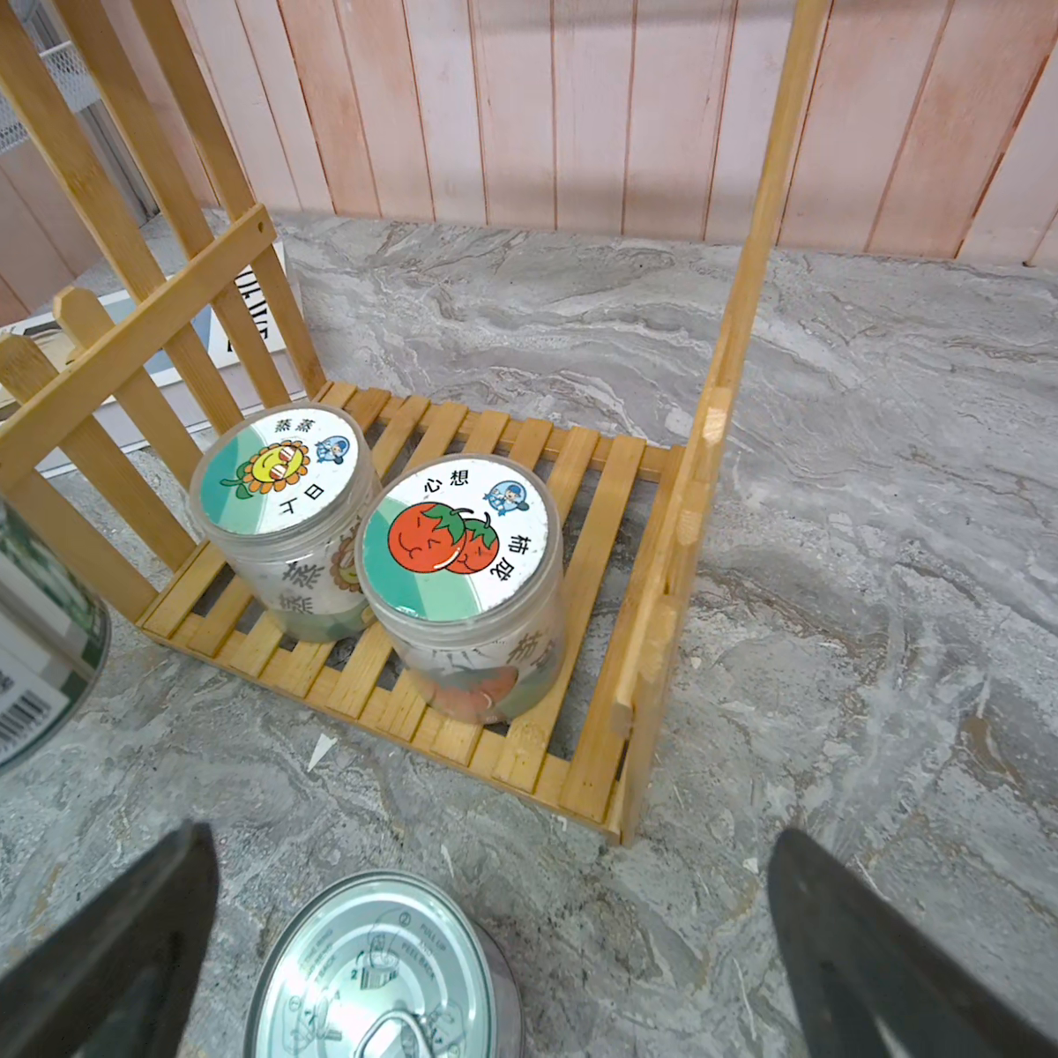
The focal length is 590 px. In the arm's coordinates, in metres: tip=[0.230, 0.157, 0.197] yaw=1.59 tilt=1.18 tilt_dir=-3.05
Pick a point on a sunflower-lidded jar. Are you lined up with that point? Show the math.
Sunflower-lidded jar: pixel (286, 487)
Where the gripper would land if it went straight down: (568, 981)
Offset right in the picture: about -0.107 m
Offset up in the picture: about 0.160 m
Picture right, in the arm's axes = (cos(yaw), sin(yaw)) = (cos(1.59), sin(1.59)) = (-0.019, 1.000)
Picture up, in the arm's axes = (-sin(yaw), cos(yaw)) = (-1.000, -0.019)
Move = offset right * picture right + offset up * picture up = -0.107 * (-0.019, 1.000) + 0.160 * (-1.000, -0.019) = (-0.158, -0.110) m
Goal = tip + move = (0.230, 0.157) + (-0.158, -0.110) = (0.072, 0.047) m
Length of the move = sqrt((-0.158)^2 + (-0.110)^2) = 0.193 m
Lined up (within 0.02 m)? 0.193 >= 0.02, so no
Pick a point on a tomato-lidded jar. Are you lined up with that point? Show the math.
Tomato-lidded jar: pixel (462, 545)
Where the gripper would land if it went straight down: (568, 981)
Offset right in the picture: about -0.026 m
Offset up in the picture: about 0.123 m
Picture right, in the arm's axes = (cos(yaw), sin(yaw)) = (cos(1.59), sin(1.59)) = (-0.019, 1.000)
Picture up, in the arm's axes = (-sin(yaw), cos(yaw)) = (-1.000, -0.019)
Move = offset right * picture right + offset up * picture up = -0.026 * (-0.019, 1.000) + 0.123 * (-1.000, -0.019) = (-0.123, -0.028) m
Goal = tip + move = (0.230, 0.157) + (-0.123, -0.028) = (0.107, 0.129) m
Length of the move = sqrt((-0.123)^2 + (-0.028)^2) = 0.126 m
Lined up (within 0.02 m)? 0.126 >= 0.02, so no
